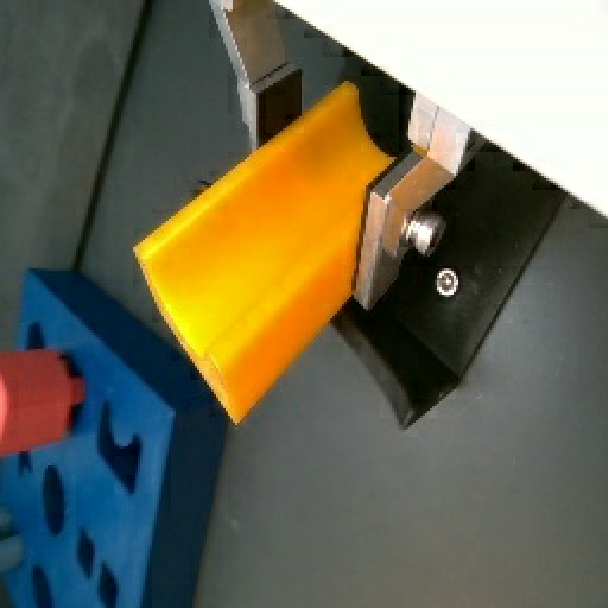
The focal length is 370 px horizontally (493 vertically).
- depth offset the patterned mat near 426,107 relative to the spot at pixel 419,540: Not visible
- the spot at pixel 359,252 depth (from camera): 5.2 inches
